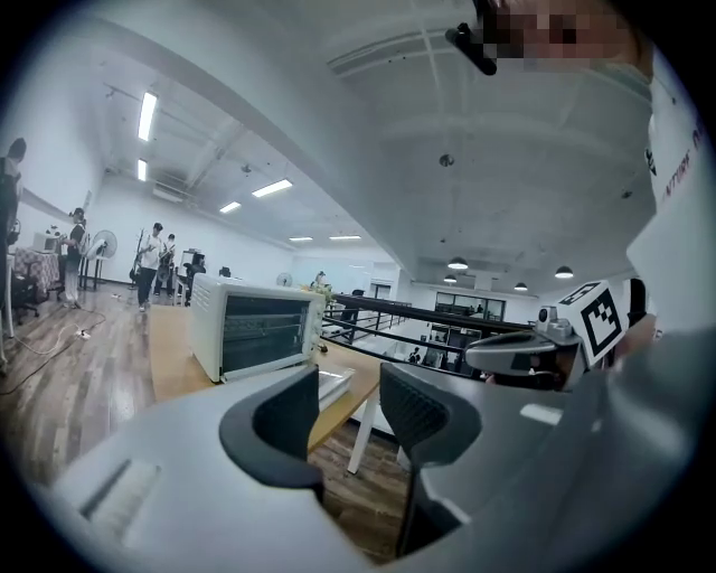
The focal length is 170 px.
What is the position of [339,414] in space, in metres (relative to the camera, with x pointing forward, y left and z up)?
(0.357, 0.035, -0.325)

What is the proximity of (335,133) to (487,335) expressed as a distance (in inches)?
89.85

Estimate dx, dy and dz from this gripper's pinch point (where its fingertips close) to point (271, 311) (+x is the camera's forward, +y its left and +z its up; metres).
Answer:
(0.384, 0.265, -0.034)

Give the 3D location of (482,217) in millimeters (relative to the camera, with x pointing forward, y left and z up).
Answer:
(3351, -3127, 1607)

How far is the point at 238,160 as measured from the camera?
2780mm

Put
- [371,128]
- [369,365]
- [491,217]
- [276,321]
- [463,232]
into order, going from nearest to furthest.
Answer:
[276,321], [369,365], [371,128], [491,217], [463,232]

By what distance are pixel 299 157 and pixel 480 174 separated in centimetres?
297.9

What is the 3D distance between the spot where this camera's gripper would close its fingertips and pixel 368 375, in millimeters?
585

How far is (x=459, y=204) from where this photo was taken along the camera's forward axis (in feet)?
10.423

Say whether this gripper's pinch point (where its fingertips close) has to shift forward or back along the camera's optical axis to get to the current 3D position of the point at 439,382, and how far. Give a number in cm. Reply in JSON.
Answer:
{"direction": "back", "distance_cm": 4.5}

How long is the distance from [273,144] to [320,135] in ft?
1.557

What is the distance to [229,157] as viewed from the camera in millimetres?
2635

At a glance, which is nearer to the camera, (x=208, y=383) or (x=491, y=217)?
(x=208, y=383)

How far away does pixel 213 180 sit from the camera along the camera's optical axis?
3.378m

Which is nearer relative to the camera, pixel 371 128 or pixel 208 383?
pixel 208 383

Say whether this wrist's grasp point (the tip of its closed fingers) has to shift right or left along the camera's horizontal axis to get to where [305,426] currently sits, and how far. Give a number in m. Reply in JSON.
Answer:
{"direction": "left", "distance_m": 0.035}

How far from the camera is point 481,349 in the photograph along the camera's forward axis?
16.5 centimetres

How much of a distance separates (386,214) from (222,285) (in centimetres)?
308.7

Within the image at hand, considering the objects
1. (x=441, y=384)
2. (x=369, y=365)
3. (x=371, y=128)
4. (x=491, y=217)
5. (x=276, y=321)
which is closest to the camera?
(x=441, y=384)

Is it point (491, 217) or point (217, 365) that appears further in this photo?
point (491, 217)

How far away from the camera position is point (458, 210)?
339.5 cm

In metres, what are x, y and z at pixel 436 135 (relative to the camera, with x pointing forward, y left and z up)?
(1.827, -1.205, 2.144)

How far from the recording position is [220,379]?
33.0 centimetres

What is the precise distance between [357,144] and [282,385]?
252.4cm

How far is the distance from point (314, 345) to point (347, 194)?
5.820 feet

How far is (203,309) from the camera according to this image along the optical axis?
36.2 cm

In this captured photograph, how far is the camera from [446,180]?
264.7 cm
